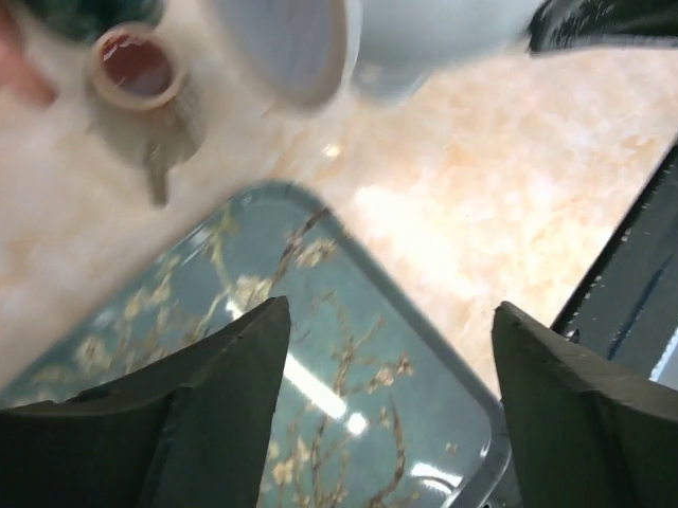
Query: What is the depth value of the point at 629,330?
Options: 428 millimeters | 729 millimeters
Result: 428 millimeters
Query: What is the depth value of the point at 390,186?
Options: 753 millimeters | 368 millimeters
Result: 368 millimeters
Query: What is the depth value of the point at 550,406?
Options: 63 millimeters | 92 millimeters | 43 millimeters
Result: 92 millimeters
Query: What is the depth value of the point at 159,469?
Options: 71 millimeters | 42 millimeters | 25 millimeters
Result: 71 millimeters
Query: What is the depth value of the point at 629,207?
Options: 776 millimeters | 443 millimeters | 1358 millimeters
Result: 443 millimeters
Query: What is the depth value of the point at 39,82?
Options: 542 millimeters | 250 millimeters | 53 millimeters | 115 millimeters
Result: 250 millimeters
